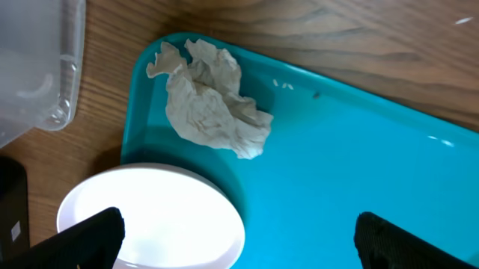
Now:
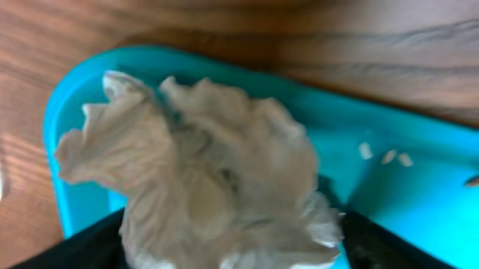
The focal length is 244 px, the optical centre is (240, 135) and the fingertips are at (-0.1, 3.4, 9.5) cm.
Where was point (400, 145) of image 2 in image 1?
[288, 79]
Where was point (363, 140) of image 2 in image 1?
[274, 77]
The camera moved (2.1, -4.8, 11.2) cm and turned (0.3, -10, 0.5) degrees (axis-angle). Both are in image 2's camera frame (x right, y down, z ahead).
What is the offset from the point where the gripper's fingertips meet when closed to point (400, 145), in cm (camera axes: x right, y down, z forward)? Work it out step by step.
Match in image 1: (288, 79)
Lens distortion: small
With the camera's turn undone = (288, 79) rotated by (-0.3, 10, -0.5) degrees = (334, 77)
Disparity in y = 77 - 145 = -68 px
Pixels from centre = 77 - 135 = -58 px
Depth = (focal length × move down - pixels from centre × move ahead) / disparity = (244 × (-4.8) - (-58) × 11.2) / (-68) = (-1171.2 - (-649.6)) / (-68) = -521.6 / (-68) = 7.7 cm
Right of the camera = (x - centre x) × depth / focal length = (400 - 240) × 7.7 / 244 = 5.0 cm
Down from the camera = (y - centre y) × depth / focal length = (145 - 135) × 7.7 / 244 = 0.3 cm
Offset = (right, down, depth) - fingertips = (5.0, 0.3, 7.7) - (-0.1, 3.4, 9.5) = (5.1, -3.1, -1.8) cm
Between the fingers? no
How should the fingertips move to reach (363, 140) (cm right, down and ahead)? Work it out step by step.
Match in image 1: (274, 77)
Lens distortion: small
With the camera's turn undone = (274, 77) rotated by (-0.3, 10, -0.5) degrees = (318, 76)
Disparity in y = 76 - 140 = -64 px
Pixels from centre = 76 - 135 = -59 px
Depth = (focal length × move down - pixels from centre × move ahead) / disparity = (244 × (-4.8) - (-59) × 11.2) / (-64) = (-1171.2 - (-660.8)) / (-64) = -510.4 / (-64) = 8.0 cm
Right of the camera = (x - centre x) × depth / focal length = (363 - 240) × 8.0 / 244 = 4.0 cm
Down from the camera = (y - centre y) × depth / focal length = (140 - 135) × 8.0 / 244 = 0.2 cm
Offset = (right, down, depth) - fingertips = (4.0, 0.2, 8.0) - (-0.1, 3.4, 9.5) = (4.1, -3.2, -1.5) cm
Between the fingers? no
